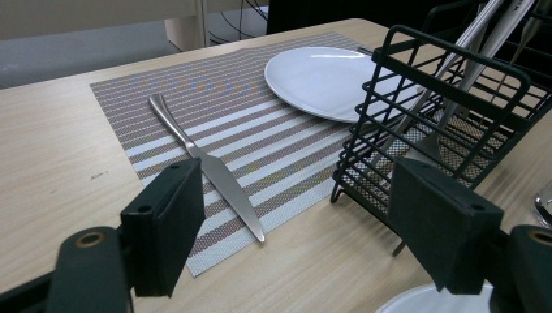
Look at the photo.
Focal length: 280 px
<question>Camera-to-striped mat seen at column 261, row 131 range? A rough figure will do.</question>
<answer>Roughly 12 inches</answer>
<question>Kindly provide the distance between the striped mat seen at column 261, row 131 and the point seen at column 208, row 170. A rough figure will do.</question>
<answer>Roughly 3 inches</answer>
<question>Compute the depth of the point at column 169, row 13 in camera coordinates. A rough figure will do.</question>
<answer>Roughly 58 inches</answer>
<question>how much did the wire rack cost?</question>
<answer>can't tell that from a photo.</answer>
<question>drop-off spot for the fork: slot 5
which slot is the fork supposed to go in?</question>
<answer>the fork should go in slot 5.</answer>
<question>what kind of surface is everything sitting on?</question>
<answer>it's a light wood-look tabletop.</answer>
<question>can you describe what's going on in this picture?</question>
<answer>a gripper with two dark fingers is reaching over a table that's partly laid for a meal. there's a knife and a white plate on a striped placemat, with a black wire rack holding some utensils to the right. another piece of furniture and some cables show in the background.</answer>
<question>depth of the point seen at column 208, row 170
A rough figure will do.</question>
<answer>Roughly 10 inches</answer>
